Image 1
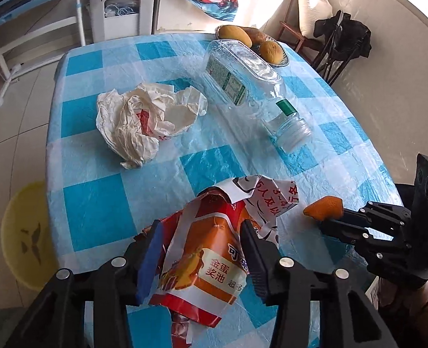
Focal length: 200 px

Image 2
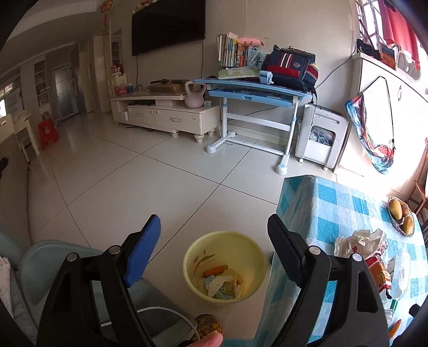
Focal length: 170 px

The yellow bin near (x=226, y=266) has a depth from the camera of 56.7 centimeters.
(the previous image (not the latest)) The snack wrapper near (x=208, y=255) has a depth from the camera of 9.0 centimeters.
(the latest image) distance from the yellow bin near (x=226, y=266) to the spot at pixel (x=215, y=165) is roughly 75.7 centimeters
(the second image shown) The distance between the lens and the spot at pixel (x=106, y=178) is 107.3 centimeters.
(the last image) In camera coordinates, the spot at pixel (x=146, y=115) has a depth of 163.0 centimeters.
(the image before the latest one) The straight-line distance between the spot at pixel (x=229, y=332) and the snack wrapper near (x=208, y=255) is 9.2 centimeters.
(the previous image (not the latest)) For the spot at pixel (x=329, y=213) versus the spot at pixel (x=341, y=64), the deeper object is the spot at pixel (x=341, y=64).
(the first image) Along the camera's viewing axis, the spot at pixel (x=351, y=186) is 22.8 centimeters out.
